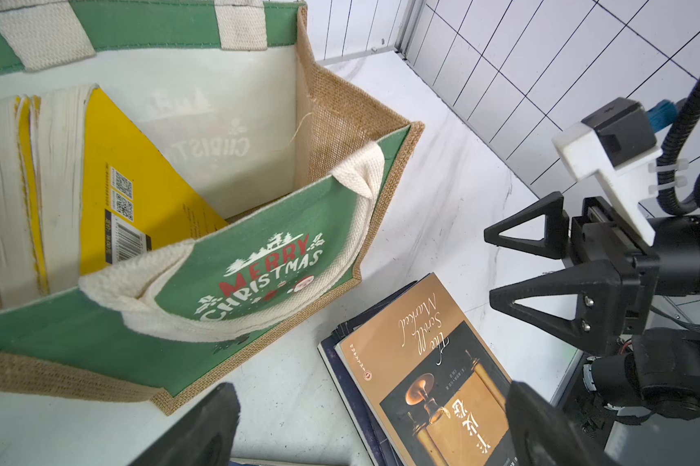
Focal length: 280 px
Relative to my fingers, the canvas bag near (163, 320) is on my left.
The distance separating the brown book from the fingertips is 215 mm.
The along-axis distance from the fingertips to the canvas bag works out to 36 mm.
